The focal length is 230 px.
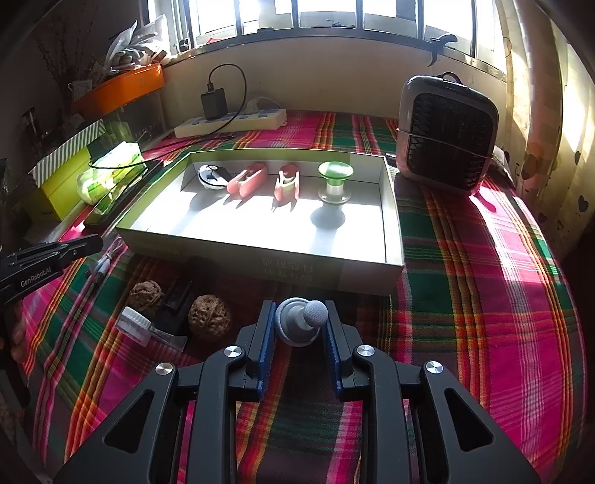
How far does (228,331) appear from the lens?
0.463 ft

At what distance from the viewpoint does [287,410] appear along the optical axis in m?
0.106

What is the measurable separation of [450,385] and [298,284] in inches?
4.66

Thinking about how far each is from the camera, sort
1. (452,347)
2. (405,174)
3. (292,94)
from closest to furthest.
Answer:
(452,347) → (405,174) → (292,94)

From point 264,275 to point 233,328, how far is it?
0.043m

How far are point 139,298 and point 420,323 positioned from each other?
19.5cm

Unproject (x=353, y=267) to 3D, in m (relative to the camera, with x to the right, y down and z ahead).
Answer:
(0.034, 0.010, 0.133)

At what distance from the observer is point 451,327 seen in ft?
0.421

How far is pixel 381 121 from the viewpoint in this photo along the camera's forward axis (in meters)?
0.426

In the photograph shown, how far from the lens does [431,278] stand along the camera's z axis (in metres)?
0.157

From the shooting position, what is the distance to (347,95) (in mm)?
430

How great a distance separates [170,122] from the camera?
533mm

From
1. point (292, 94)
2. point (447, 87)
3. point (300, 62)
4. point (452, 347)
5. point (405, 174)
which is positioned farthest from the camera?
point (292, 94)

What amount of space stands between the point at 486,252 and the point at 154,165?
471 mm

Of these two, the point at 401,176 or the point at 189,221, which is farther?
the point at 401,176

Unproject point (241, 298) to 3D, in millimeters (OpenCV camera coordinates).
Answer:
(-38, 34, 155)

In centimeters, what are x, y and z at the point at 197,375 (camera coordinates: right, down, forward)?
(-3.5, 4.5, 6.8)

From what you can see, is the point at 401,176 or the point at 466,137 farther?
the point at 401,176

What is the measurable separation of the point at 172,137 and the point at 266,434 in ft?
1.987

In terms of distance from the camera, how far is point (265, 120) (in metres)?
0.379

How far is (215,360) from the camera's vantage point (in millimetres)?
72

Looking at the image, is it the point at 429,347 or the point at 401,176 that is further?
the point at 401,176

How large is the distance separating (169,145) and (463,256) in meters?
0.550
